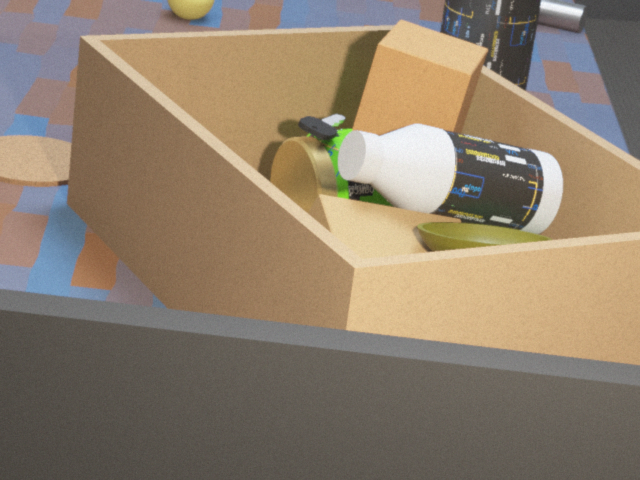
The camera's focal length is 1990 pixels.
[request] Depth estimate for the box @ x=419, y=81, please. A rough figure will do.
[reply] about 4 ft
[request] Estimate the camera's range to the key @ x=321, y=127. A rough figure will do.
[reply] about 4 ft
[request] Let me know whether the bottle @ x=456, y=176 is farther from the camera than 3 ft.
[reply] yes
[request] In this picture, how far from the camera is the point at x=300, y=298? A rough figure will do.
[reply] about 4 ft
[request] 2.4 ft: is the point at x=470, y=148 farther than that from the camera?
[reply] yes
